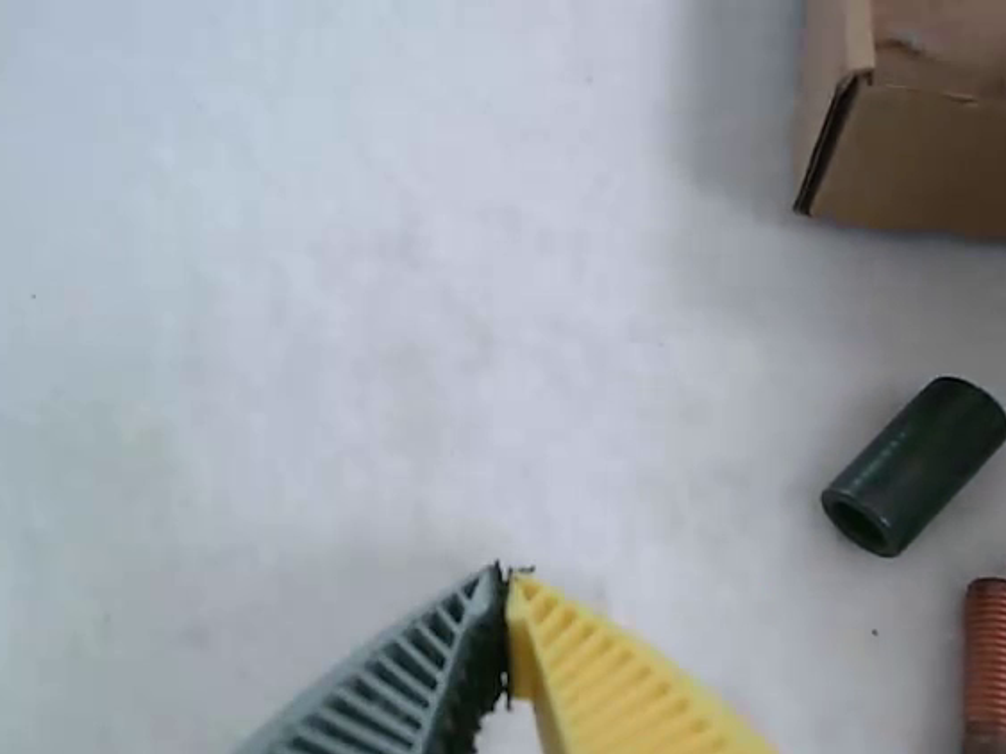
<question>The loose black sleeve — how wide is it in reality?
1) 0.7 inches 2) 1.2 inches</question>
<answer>1) 0.7 inches</answer>
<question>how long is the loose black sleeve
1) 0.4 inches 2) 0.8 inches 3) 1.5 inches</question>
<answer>3) 1.5 inches</answer>
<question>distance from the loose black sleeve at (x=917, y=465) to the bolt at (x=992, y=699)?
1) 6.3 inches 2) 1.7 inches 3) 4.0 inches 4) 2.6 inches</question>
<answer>2) 1.7 inches</answer>
